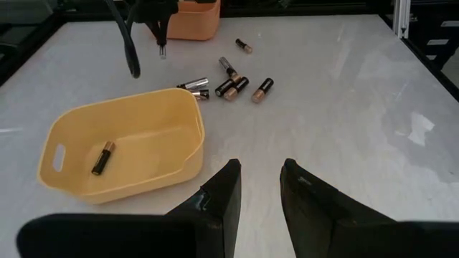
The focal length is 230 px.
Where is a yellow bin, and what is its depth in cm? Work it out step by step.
Position in the image: (122, 152)
Endpoints: (108, 100), (132, 195)
Size in the image = √((132 - 108)² + (195 - 100)²) = 98 px
Actual size ≈ 11.0 cm
Depth = focal length × actual size / size in the image = 230 × 11.0 / 98 = 25.8 cm
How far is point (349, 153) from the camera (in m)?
0.281
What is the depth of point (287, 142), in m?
0.294
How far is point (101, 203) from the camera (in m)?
0.248
